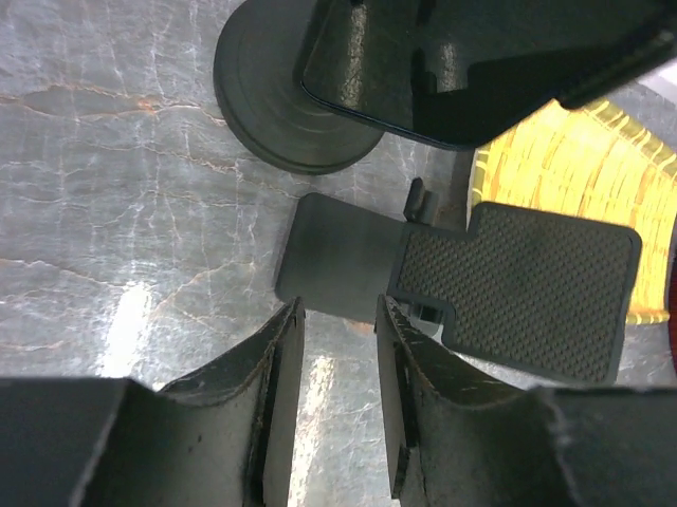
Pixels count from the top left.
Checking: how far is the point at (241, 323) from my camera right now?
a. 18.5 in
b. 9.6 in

b. 9.6 in

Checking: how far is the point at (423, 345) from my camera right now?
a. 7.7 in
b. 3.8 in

b. 3.8 in

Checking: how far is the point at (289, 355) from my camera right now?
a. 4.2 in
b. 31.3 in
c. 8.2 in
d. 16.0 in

a. 4.2 in

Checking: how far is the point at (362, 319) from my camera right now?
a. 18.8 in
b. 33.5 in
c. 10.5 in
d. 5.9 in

c. 10.5 in

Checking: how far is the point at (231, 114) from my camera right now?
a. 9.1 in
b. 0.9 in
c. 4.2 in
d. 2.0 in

a. 9.1 in

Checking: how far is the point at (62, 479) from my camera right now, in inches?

1.2 in

